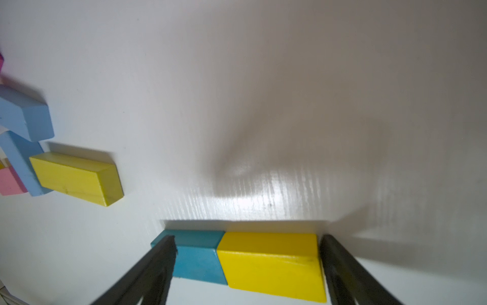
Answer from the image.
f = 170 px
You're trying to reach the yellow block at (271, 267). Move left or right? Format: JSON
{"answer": "right"}
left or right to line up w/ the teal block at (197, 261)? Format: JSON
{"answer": "left"}
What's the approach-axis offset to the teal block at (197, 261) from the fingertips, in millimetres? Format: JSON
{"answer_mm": 8}
